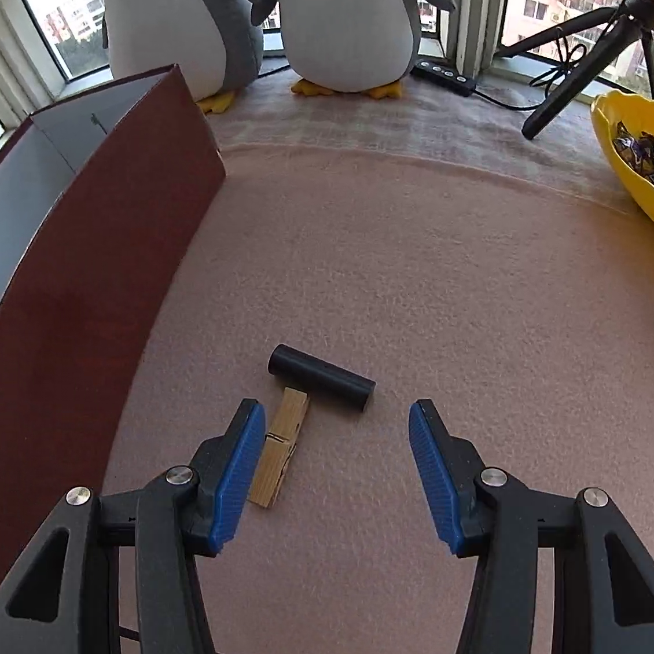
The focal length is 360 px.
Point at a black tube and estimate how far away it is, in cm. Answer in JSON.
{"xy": [309, 374], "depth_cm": 16.6}
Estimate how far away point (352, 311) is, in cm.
19.4
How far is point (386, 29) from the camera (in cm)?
21.8
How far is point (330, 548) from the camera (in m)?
0.144
